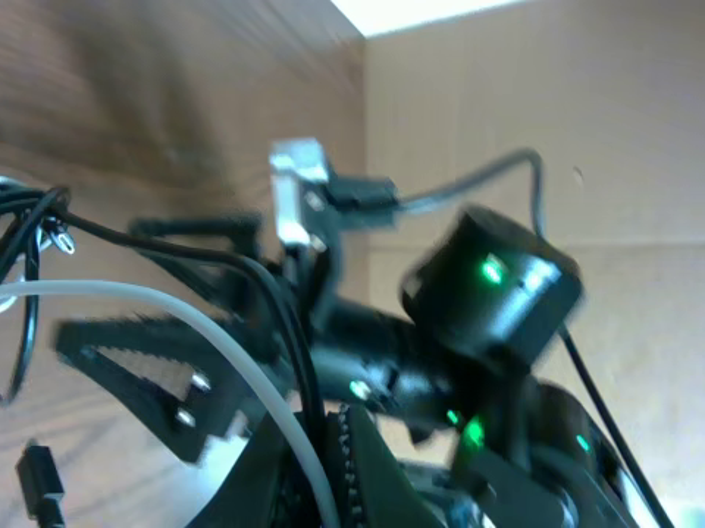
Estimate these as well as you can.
Give an estimate of the distance between the surface at (444, 34) and the surface at (15, 358).
82.4 cm
State how much farther from the camera the surface at (554, 195) is than the surface at (75, 264).
47.1 cm
Which has the larger depth value, the surface at (15, 358) or the surface at (444, 34)?
the surface at (444, 34)
Depth estimate for the surface at (473, 401), please.
25.5 cm
I want to know how far the surface at (75, 264) is from the surface at (110, 62).
16.5 cm
